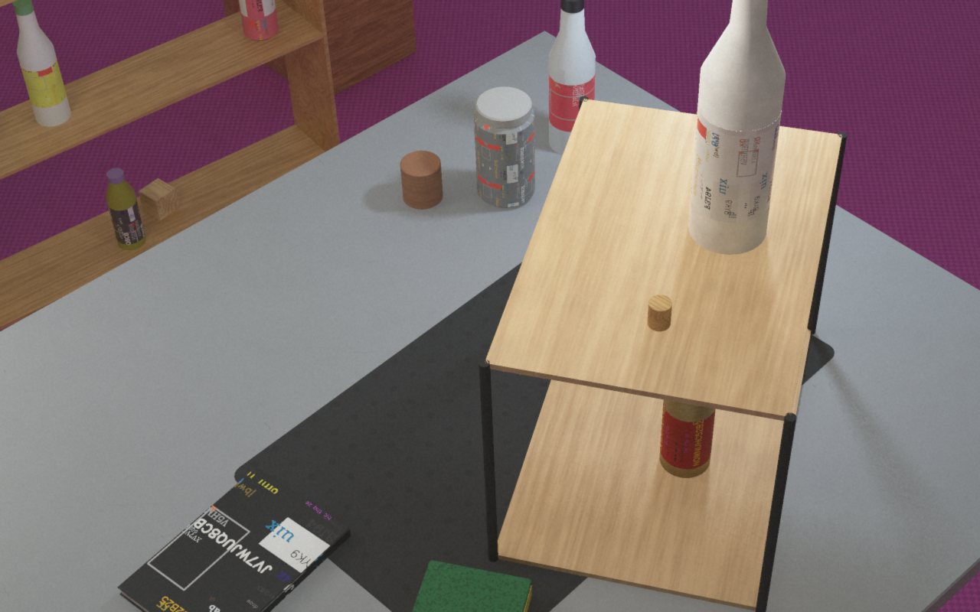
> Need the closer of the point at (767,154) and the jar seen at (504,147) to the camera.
the point at (767,154)
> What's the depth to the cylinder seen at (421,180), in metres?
2.00 m
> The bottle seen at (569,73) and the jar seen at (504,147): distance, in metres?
0.14 m
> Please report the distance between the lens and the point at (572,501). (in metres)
1.68 m
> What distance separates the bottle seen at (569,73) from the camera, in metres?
2.02 m
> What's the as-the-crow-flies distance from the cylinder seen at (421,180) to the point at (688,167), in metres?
0.48 m
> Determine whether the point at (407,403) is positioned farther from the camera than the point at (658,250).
yep
